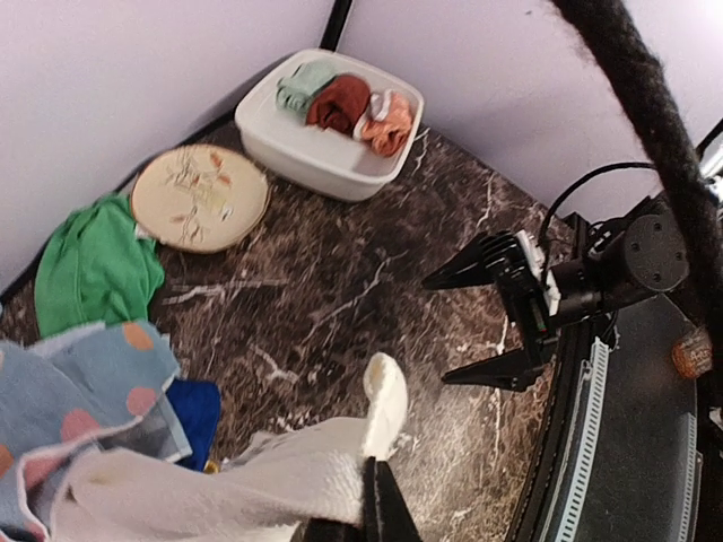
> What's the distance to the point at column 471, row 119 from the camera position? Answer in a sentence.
Looking through the camera, the point at column 471, row 119 is about 32.5 inches away.
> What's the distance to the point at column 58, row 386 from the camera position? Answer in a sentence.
Looking through the camera, the point at column 58, row 386 is about 11.4 inches away.
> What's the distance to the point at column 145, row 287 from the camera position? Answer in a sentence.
Looking through the camera, the point at column 145, row 287 is about 16.3 inches away.
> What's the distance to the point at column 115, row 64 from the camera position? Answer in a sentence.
Looking through the camera, the point at column 115, row 64 is about 14.7 inches away.
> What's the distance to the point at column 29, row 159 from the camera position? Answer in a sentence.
Looking through the camera, the point at column 29, row 159 is about 13.1 inches away.
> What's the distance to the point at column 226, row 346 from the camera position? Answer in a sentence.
Looking through the camera, the point at column 226, row 346 is about 17.2 inches away.
